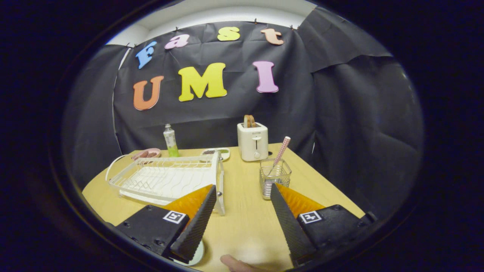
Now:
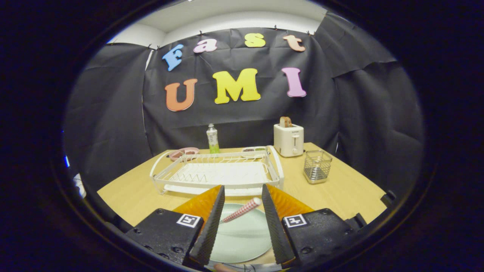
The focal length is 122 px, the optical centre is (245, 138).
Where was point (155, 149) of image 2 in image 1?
[125, 149]
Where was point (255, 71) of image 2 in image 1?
[222, 65]
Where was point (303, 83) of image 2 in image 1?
[276, 78]
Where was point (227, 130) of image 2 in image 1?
[191, 130]
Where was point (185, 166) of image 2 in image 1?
[140, 170]
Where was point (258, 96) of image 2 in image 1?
[224, 93]
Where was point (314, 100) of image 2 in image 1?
[289, 96]
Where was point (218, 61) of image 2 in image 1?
[186, 56]
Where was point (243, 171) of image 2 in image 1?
[193, 178]
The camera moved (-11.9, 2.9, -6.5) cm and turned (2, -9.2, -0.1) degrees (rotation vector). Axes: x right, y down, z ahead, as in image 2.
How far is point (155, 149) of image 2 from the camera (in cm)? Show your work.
Same point in image 1: (125, 149)
Lens distortion: too large to triangulate
Estimated depth ≈ 88.8 cm
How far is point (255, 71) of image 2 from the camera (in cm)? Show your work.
Same point in image 1: (222, 65)
Lens distortion: too large to triangulate
Estimated depth ≈ 82.1 cm
